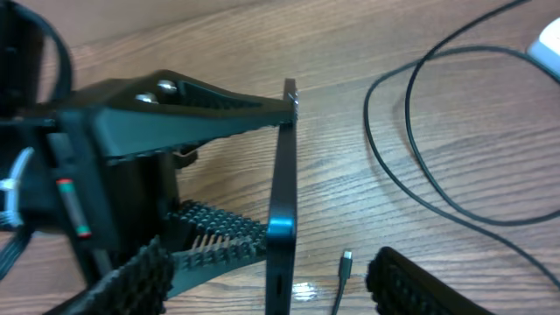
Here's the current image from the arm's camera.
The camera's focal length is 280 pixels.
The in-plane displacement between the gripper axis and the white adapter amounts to 29 cm right and 5 cm up.
